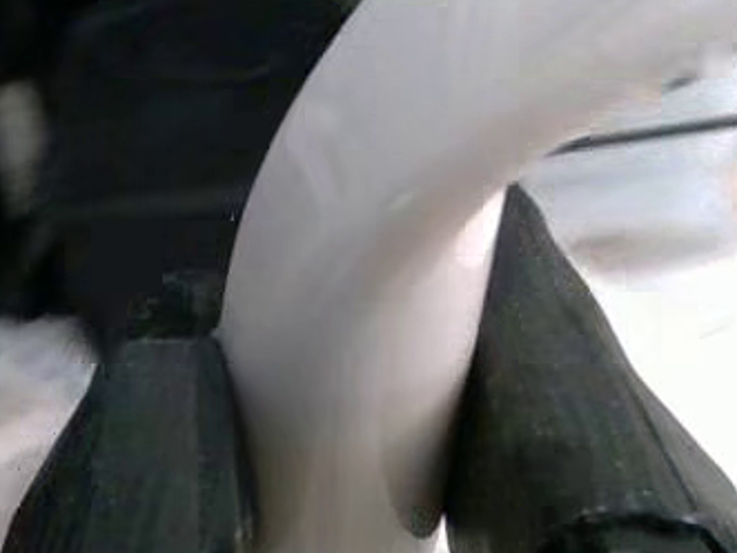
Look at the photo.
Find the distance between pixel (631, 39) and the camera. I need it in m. That's 0.089 metres.
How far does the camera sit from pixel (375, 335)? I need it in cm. It's 6.5 centimetres away.
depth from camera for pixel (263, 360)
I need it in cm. Its depth is about 6.9 centimetres.
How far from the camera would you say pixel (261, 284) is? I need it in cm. About 6.8 centimetres.
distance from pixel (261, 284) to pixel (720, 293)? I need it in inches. Looks like 42.9 inches.
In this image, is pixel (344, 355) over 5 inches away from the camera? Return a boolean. false
